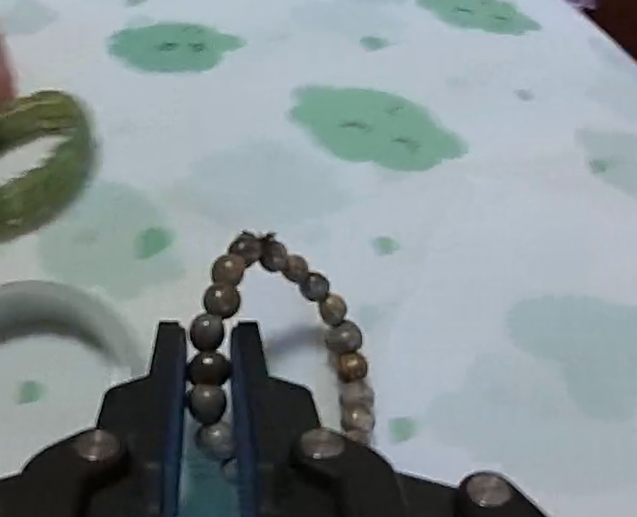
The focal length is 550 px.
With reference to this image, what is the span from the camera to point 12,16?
25.7cm

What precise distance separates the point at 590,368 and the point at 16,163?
0.22 m

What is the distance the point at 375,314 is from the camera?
166mm

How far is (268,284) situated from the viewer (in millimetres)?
170

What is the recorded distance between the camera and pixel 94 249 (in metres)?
0.17

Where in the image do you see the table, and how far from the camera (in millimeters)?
(396, 20), 266 millimeters

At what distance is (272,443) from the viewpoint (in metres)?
0.09

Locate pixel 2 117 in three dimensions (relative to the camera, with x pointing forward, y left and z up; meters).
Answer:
(0.190, 0.127, 0.057)

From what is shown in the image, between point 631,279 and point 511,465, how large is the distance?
0.274 feet

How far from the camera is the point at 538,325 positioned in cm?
16.5

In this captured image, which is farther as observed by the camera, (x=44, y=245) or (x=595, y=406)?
(x=44, y=245)

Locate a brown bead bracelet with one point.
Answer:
(289,315)

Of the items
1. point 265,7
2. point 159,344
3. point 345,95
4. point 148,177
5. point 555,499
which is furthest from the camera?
point 265,7

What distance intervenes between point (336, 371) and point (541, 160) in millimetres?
126

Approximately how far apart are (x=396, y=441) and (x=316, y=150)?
0.11 metres

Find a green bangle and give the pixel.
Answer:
(12, 177)

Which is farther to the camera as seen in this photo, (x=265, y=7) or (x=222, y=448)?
(x=265, y=7)

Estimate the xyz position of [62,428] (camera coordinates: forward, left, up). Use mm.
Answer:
(133, 67, -48)

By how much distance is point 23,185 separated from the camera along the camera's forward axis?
0.17m

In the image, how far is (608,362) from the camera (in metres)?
0.15
